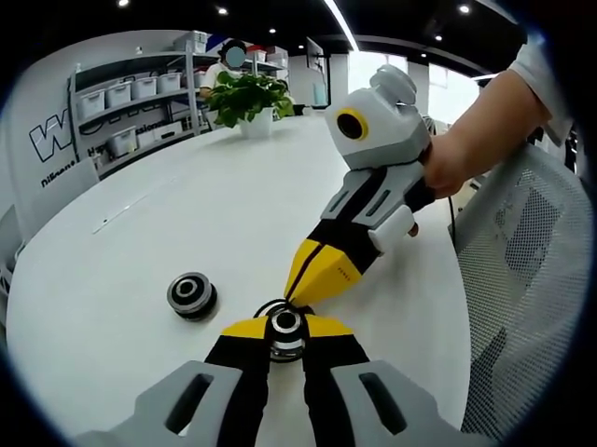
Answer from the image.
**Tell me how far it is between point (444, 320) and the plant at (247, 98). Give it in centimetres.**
80.3 cm or so.

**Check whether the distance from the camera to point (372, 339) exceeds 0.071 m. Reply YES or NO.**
YES.

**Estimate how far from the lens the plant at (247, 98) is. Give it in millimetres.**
The depth is 606 mm.

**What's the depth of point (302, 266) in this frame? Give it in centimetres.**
It's about 13.5 cm away.

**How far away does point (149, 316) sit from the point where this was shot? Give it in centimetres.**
Approximately 13.3 cm.

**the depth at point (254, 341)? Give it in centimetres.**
Roughly 7.8 cm from the viewpoint.

